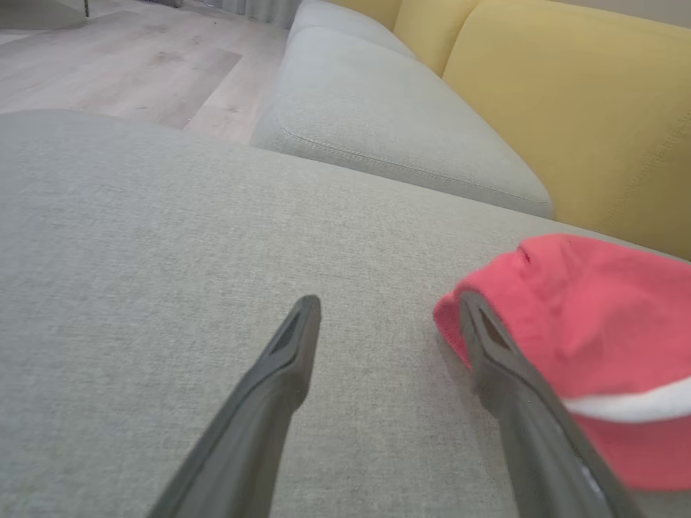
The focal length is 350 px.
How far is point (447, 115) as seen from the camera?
2.480 ft

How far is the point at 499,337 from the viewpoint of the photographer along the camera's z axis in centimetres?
8.3

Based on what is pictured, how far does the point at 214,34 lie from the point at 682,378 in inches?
110.16

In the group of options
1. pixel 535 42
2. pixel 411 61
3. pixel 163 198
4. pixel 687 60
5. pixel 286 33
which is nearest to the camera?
pixel 163 198

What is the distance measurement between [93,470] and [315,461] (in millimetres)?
80

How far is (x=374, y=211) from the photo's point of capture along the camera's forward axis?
0.32m

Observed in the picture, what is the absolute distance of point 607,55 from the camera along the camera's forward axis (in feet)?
2.08

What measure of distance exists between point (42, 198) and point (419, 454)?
27.0 centimetres

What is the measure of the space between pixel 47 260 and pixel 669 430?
34.7 cm

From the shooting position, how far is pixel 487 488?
15.0 cm

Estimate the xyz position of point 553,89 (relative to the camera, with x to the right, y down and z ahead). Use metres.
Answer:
(0.473, -0.390, 0.761)

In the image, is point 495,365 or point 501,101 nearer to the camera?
point 495,365

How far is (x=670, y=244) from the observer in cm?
60.1

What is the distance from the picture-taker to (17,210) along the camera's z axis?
0.736 feet

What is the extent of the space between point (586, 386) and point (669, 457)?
0.217 feet

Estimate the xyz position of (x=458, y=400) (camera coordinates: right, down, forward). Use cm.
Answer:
(6.1, 7.6, 18.0)

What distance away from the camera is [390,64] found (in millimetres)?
1057

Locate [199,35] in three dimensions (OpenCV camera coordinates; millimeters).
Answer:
(-848, -1305, 2175)

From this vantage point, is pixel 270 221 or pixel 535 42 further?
pixel 535 42

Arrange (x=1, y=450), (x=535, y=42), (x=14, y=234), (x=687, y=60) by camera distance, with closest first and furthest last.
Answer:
1. (x=1, y=450)
2. (x=14, y=234)
3. (x=687, y=60)
4. (x=535, y=42)

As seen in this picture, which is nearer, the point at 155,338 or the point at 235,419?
the point at 235,419

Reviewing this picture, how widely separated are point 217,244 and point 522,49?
3.407ft

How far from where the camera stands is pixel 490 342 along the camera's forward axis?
0.265ft
